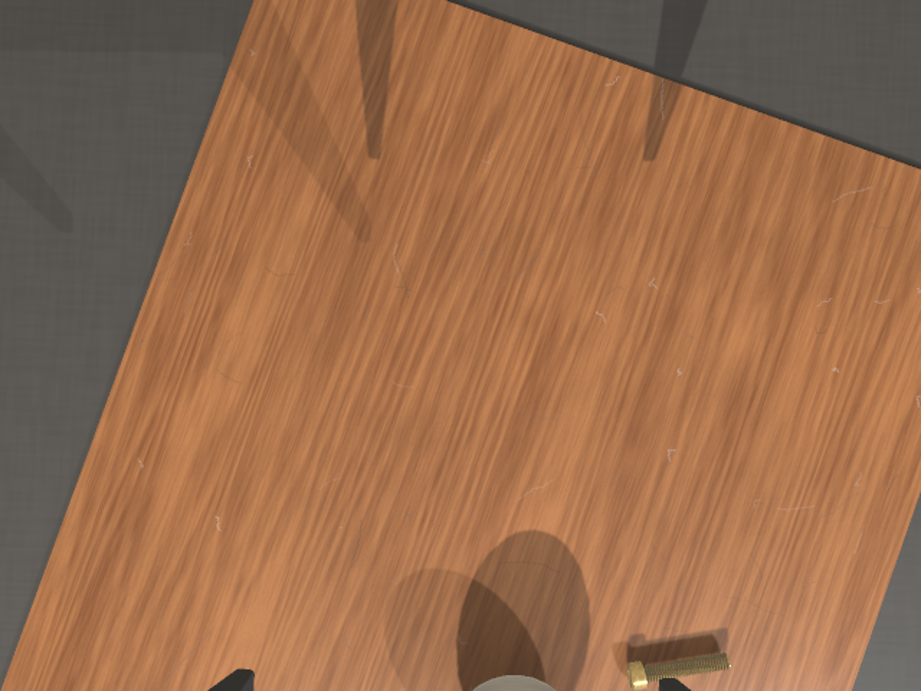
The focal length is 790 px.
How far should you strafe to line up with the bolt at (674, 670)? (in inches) To be in line with the bolt at (674, 670), the fingertips should slide 2.5 inches to the right.
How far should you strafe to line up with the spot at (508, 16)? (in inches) To be in line with the spot at (508, 16), the fingertips should slide 0.6 inches to the right.
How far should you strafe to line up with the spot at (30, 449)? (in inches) To be in line with the spot at (30, 449), the fingertips should slide 5.2 inches to the left.
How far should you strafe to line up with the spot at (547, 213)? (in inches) To be in line with the spot at (547, 213), the fingertips should slide 1.1 inches to the right.
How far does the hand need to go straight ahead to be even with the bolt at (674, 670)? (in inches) Along the tool axis, the bolt at (674, 670) sits beyond the tool tip by 3.4 inches.
